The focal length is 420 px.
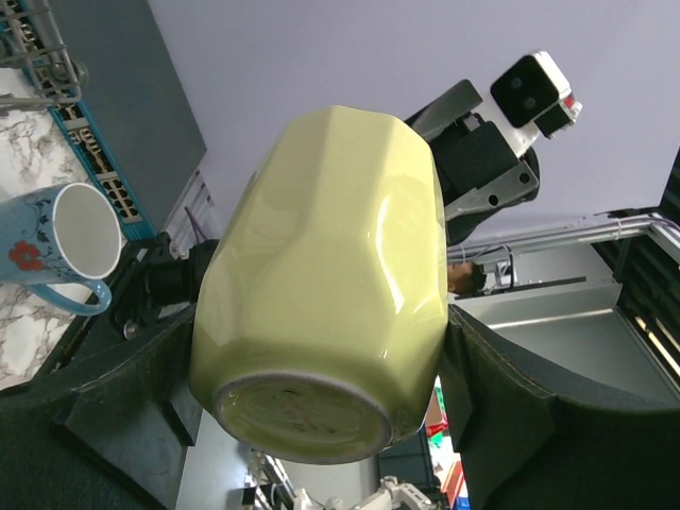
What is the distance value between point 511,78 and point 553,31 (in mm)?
505

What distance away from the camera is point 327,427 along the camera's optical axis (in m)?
0.12

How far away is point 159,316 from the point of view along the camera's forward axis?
614 millimetres

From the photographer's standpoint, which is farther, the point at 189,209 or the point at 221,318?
the point at 189,209

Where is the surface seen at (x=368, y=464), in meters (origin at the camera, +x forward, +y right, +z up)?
(2.361, 0.139, -1.168)

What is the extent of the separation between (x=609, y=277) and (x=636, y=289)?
18.5cm

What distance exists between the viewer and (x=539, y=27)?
680 millimetres

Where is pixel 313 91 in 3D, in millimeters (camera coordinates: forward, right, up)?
(748, -54, 303)

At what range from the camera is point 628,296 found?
115.95 inches

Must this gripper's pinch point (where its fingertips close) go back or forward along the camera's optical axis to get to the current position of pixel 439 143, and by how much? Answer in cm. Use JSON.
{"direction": "forward", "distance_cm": 16.3}

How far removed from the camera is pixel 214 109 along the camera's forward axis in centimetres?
76.5

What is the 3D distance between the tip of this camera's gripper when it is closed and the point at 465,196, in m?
0.17

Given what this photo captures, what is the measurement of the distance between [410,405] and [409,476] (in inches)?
95.84

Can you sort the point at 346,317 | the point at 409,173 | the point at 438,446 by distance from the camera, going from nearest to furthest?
the point at 346,317
the point at 409,173
the point at 438,446

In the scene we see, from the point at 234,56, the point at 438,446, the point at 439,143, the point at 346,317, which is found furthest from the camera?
the point at 438,446

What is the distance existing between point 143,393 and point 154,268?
54.1cm

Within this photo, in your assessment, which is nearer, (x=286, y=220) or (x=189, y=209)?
(x=286, y=220)

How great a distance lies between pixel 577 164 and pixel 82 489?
3.069 ft

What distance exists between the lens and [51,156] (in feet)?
1.50

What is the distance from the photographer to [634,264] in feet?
9.22

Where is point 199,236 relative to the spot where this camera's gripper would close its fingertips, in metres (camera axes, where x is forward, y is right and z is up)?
(0.658, -0.274, 0.065)

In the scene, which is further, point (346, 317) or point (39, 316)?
point (39, 316)

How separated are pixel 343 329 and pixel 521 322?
11.138ft

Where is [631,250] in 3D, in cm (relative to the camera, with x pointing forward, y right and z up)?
(281.3, 196.6, 6.7)

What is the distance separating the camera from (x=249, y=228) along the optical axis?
0.12 metres

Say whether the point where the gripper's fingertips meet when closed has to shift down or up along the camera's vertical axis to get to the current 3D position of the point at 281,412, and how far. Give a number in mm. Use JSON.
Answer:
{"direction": "down", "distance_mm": 22}

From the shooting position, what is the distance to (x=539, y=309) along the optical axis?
3100 millimetres
